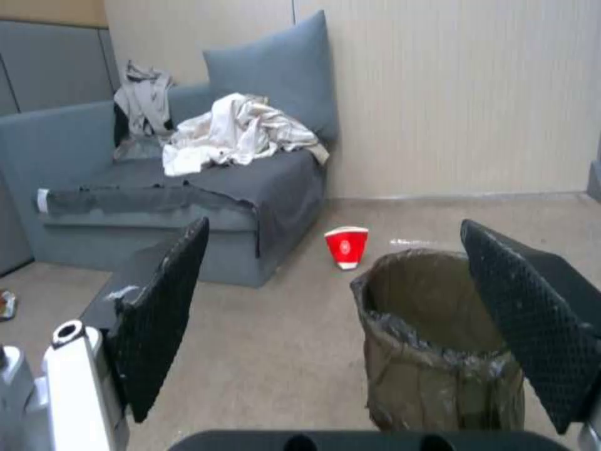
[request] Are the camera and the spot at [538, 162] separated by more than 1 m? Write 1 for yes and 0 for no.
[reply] 1
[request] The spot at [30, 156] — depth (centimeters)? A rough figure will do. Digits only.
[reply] 144
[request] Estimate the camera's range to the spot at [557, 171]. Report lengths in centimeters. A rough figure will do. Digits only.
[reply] 133
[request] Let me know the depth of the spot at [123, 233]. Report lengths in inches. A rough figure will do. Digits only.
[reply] 49
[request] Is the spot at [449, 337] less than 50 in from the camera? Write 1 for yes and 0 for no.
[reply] 1
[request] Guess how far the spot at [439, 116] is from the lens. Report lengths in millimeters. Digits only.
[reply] 1416
